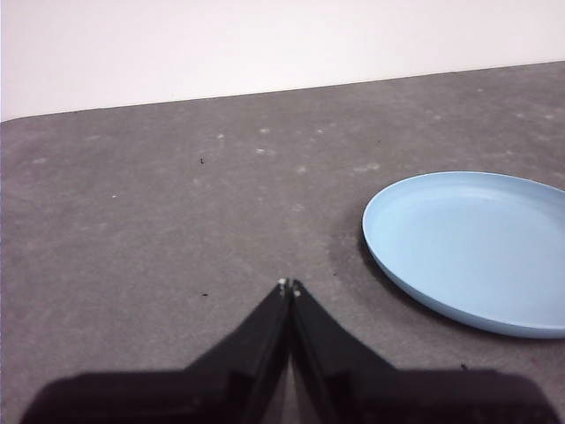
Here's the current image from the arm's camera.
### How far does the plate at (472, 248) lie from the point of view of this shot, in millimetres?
330 mm

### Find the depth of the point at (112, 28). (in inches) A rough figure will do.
26 in

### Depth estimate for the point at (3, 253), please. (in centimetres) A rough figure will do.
36 cm

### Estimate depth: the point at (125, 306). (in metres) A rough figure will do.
0.30 m

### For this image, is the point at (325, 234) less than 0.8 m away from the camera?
yep

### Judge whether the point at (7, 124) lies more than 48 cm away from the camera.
yep

